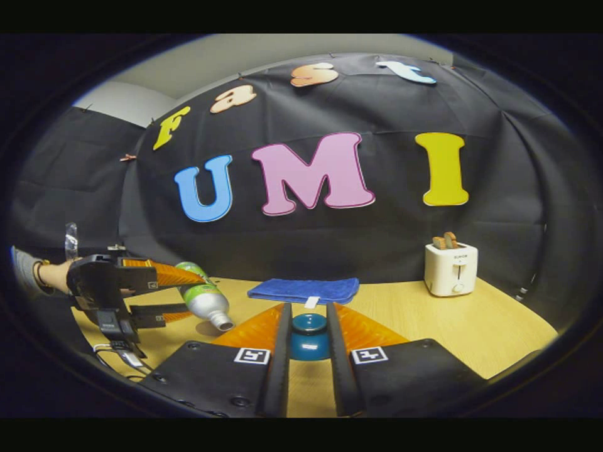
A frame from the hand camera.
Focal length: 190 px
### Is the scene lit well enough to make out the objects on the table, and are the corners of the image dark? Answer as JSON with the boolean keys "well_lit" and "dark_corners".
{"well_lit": true, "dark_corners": true}

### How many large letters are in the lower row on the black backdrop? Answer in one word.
Three

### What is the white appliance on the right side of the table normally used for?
Toasting bread

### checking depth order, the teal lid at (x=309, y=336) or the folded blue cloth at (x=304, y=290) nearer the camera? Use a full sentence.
Weighing the teal lid at (x=309, y=336) against the folded blue cloth at (x=304, y=290) for camera distance, the nearer is the teal lid.

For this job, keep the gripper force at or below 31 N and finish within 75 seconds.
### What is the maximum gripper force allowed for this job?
31 N

